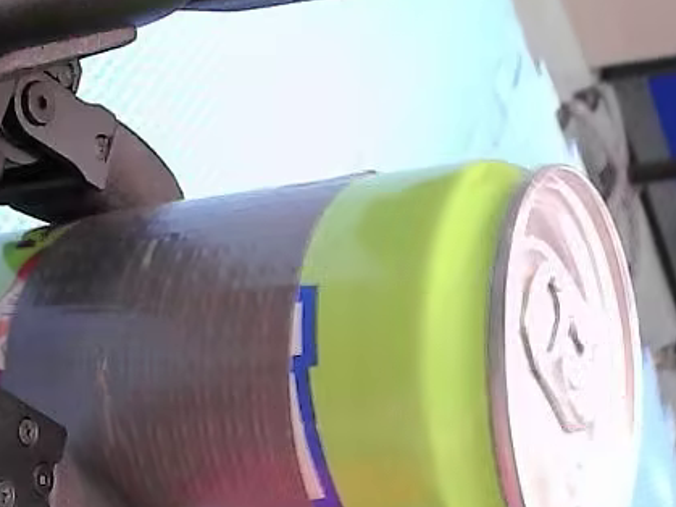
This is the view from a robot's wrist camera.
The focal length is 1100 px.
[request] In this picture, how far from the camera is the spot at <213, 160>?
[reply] Approx. 12.8 in.
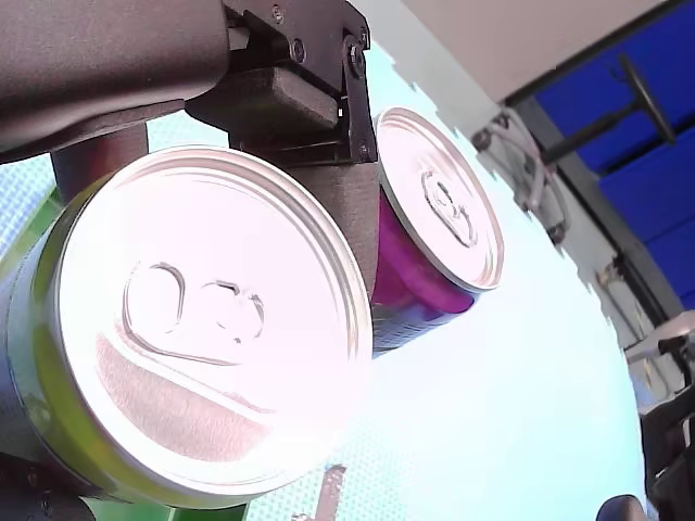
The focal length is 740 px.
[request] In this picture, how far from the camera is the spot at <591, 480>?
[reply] Approx. 21.1 in.
